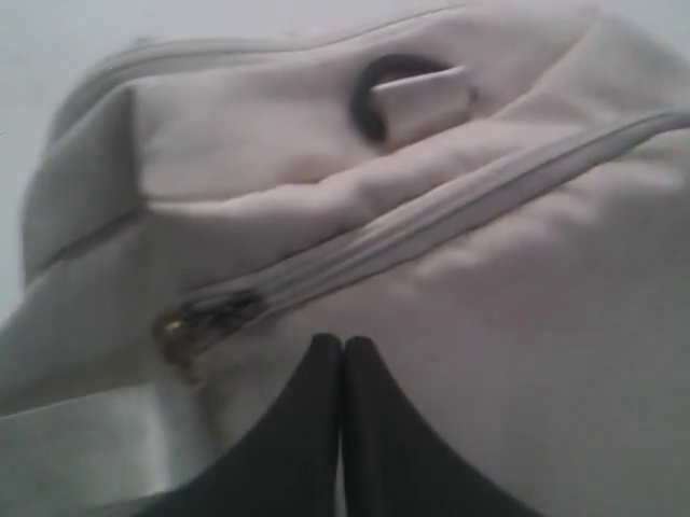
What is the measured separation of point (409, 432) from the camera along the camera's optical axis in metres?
0.079

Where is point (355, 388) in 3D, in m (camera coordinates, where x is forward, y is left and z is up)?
(0.093, -0.002, -0.027)

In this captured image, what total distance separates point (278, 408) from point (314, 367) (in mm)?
15

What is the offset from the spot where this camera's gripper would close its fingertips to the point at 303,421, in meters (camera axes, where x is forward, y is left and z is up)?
(-0.039, 0.006, 0.004)

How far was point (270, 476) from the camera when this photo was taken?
2.61 inches

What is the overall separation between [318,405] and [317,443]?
0.011 m

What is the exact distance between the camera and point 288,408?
0.085 meters

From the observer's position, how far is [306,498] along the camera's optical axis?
0.061 metres

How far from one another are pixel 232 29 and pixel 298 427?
0.337 m

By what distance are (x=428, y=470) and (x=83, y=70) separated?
35.0 cm

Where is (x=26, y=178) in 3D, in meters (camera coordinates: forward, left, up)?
(0.318, 0.188, 0.035)

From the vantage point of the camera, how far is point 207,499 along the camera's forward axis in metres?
0.060

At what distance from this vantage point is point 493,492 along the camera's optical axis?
0.214 feet

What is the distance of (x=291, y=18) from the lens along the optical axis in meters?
0.372

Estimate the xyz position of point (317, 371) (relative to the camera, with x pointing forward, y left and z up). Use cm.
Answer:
(9.8, 0.5, -2.5)

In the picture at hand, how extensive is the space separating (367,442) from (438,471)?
12 millimetres

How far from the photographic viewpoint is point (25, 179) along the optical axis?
1.044ft

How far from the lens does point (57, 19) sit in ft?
1.146

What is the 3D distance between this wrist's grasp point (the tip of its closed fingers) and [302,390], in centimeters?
3.1

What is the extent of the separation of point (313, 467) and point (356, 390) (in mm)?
24
